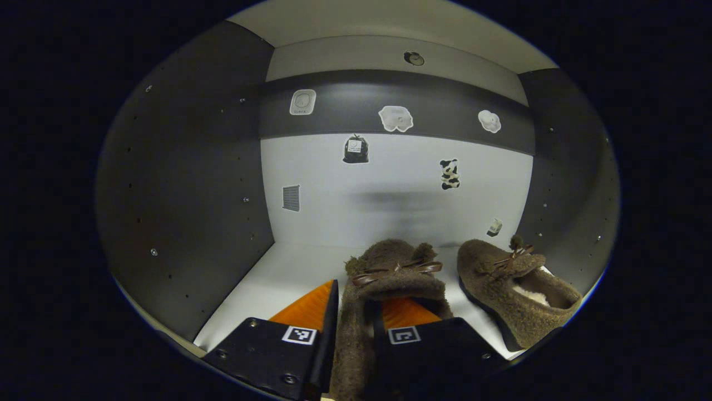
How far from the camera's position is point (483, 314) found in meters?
0.123

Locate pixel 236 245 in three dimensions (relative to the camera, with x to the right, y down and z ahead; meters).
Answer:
(-0.158, 0.064, 0.190)

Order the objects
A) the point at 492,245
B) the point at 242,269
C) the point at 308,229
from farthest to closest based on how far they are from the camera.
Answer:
the point at 308,229 > the point at 242,269 > the point at 492,245

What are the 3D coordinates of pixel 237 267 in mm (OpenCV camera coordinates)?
(-160, 98, 185)

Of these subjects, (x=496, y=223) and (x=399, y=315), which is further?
(x=496, y=223)

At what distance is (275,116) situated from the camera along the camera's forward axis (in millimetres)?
220

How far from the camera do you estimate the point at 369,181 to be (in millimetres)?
251

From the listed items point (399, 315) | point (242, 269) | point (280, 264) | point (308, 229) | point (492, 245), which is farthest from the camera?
point (308, 229)

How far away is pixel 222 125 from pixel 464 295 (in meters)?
0.375

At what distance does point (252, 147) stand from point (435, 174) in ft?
0.896

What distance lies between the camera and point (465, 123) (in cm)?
20.7

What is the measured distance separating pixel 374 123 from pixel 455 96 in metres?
0.142

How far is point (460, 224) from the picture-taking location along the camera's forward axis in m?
0.266

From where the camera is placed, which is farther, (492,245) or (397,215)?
(397,215)

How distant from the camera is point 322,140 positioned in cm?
23.3

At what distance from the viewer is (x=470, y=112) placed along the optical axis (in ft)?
0.654

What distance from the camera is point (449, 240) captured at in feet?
0.912

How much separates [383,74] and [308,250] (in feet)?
1.104

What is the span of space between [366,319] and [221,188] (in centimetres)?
20.9

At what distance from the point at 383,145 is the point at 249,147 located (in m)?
0.192

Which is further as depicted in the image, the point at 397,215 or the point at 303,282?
the point at 397,215

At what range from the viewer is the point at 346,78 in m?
0.197

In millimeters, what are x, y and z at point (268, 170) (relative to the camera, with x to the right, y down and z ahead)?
(-138, -58, 253)
